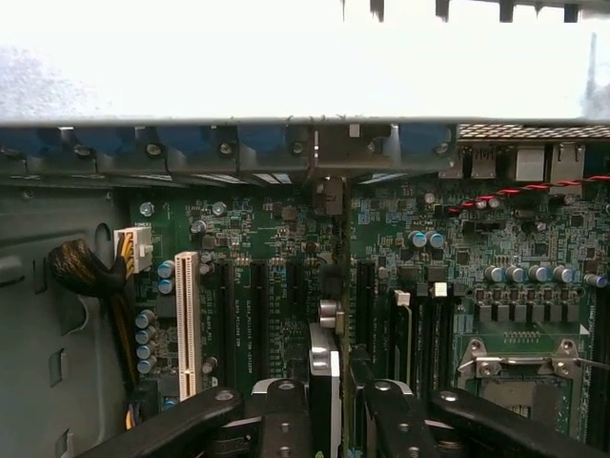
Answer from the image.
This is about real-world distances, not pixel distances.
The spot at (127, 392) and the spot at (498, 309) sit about 224 millimeters from each other.
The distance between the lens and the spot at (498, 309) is 219 millimeters.
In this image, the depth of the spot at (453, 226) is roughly 218 millimeters.
